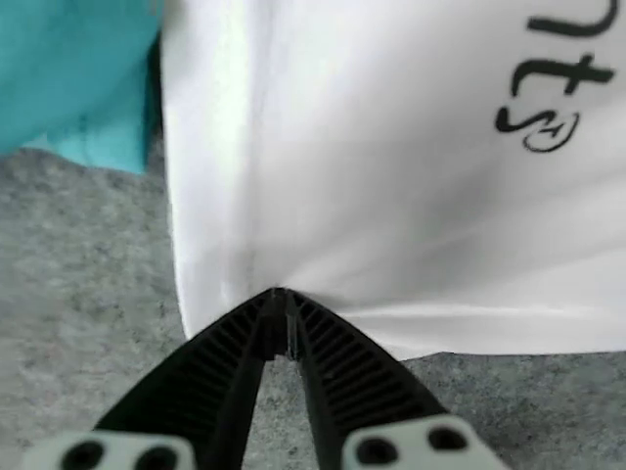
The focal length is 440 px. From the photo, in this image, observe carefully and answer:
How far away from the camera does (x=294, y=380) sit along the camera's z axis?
15.3 centimetres

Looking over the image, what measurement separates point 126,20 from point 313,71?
1.56 inches

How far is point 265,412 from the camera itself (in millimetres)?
162

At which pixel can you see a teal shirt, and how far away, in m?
(79, 79), 0.076 m

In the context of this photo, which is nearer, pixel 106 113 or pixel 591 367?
pixel 106 113

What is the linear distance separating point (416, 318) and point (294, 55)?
0.276ft

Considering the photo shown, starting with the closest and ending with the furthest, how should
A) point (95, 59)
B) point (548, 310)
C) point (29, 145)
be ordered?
point (95, 59)
point (29, 145)
point (548, 310)

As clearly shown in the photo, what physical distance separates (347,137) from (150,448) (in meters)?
0.075

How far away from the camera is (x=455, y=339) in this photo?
137 mm

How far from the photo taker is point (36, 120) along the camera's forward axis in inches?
3.20

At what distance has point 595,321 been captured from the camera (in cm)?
13.5

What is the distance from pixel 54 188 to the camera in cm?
11.1

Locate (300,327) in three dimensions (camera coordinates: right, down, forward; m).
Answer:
(0.000, 0.024, 0.109)

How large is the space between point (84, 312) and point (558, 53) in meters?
0.141

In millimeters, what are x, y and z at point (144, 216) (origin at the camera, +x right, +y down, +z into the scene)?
(-41, -3, 117)

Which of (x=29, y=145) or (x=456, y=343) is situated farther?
(x=456, y=343)

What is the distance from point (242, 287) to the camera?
12.9 cm

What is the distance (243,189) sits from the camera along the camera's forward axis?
0.111 meters
